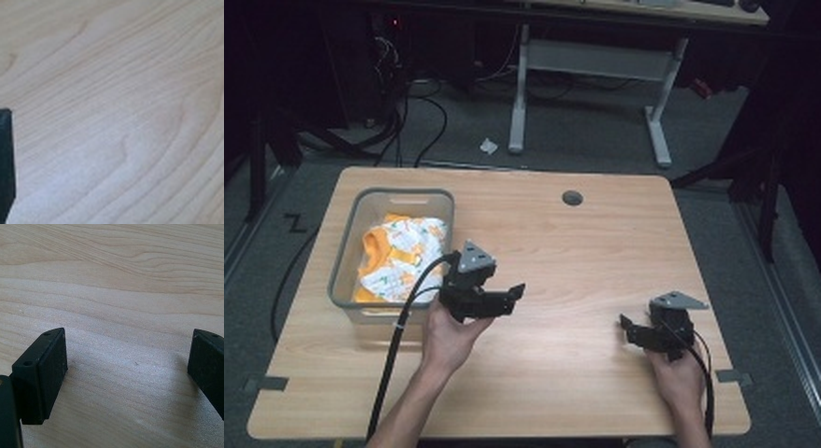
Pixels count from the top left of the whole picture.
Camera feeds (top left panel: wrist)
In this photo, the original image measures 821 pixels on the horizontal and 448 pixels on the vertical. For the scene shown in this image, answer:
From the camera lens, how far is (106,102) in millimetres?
278

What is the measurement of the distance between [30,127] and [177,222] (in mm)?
101

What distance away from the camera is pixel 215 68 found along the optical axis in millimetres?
316

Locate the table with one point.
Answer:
(102, 66)

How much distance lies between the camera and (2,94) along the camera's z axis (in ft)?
0.88

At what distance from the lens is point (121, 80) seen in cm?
29.3

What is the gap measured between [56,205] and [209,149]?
0.333 feet

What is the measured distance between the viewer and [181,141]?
26.8 cm

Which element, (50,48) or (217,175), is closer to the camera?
(217,175)

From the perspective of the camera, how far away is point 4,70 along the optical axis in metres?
0.28

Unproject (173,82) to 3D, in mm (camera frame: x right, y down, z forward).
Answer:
(42, -21, 300)

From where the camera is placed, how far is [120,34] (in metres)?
0.32

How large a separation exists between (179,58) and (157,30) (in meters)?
0.03

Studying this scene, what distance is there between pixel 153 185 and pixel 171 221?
0.02 meters

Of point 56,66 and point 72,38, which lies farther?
point 72,38

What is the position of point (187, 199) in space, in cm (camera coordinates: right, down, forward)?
(4.2, 4.9, 24.3)

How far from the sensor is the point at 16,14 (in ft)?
1.04

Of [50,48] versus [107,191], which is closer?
[107,191]
